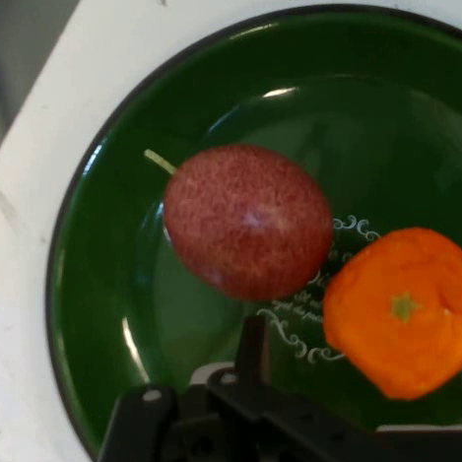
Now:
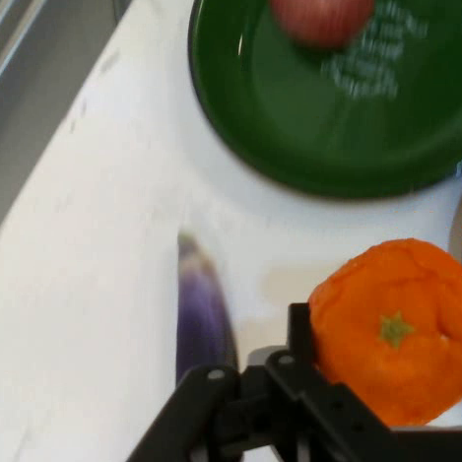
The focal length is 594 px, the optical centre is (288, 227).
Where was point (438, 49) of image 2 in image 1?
hidden
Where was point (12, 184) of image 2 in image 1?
out of view
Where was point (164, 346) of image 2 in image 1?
out of view
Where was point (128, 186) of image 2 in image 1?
out of view
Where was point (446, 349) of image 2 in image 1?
moved
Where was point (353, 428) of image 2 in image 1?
on the gripper
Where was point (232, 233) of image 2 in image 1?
out of view
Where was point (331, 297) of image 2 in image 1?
moved
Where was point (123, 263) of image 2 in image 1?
out of view
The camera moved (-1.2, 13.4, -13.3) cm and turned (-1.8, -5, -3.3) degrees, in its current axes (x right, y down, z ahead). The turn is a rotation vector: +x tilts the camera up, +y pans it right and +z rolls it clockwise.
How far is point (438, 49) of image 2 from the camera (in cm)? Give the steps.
Match in image 1: hidden, so can't triangulate
Estimated depth: about 37.0 cm
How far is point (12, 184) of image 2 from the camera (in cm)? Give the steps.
Match in image 1: out of view, so can't triangulate
Estimated depth: about 66.0 cm
